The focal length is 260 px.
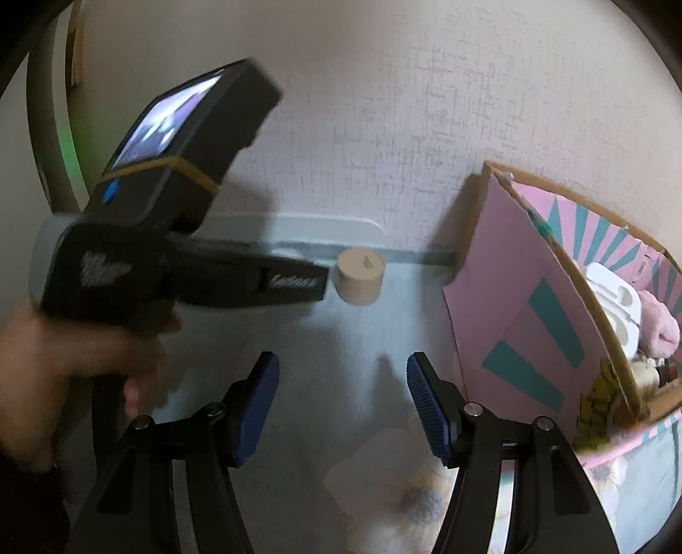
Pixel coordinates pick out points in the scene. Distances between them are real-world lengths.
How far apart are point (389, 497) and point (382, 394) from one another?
0.190 ft

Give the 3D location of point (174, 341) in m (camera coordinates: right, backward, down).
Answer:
(-0.116, -0.154, 0.037)

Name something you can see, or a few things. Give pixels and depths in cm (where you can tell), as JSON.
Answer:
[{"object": "textured wall", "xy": [383, 107], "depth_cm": 15.3}, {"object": "white case", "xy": [614, 307]}]

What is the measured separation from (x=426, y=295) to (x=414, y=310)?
19 millimetres

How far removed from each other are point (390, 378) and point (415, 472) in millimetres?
56

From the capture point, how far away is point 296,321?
0.555 ft

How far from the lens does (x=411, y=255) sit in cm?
21.9

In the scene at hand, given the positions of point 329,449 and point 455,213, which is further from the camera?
point 455,213

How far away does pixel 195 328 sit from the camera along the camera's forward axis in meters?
0.162

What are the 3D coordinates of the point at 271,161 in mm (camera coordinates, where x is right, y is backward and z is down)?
(-54, -183, -99)

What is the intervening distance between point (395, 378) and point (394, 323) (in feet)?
0.132

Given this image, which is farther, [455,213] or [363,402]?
[455,213]

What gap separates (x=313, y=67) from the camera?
0.132 metres

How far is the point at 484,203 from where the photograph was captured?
0.476 ft

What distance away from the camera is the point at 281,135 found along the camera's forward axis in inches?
6.62

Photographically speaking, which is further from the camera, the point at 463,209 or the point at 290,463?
the point at 463,209

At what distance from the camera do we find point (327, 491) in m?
0.097

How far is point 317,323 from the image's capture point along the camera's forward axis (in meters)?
0.168
